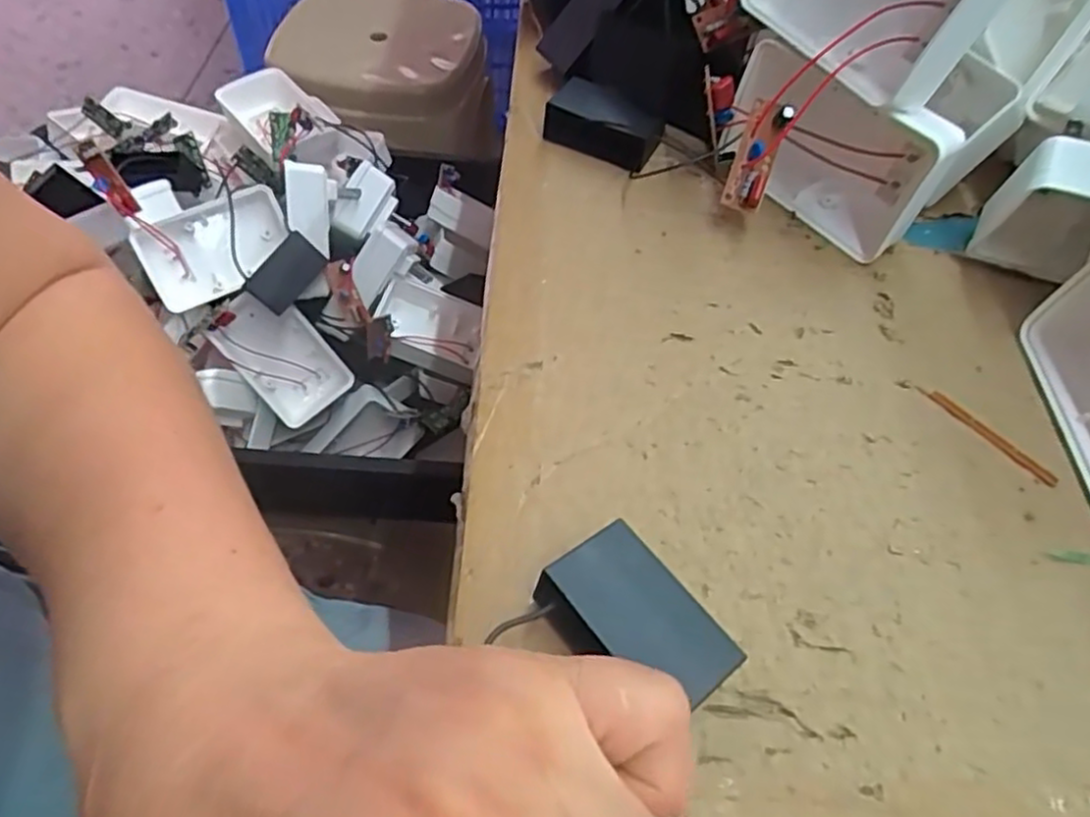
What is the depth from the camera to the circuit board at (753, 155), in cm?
28.0
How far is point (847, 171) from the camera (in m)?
0.270
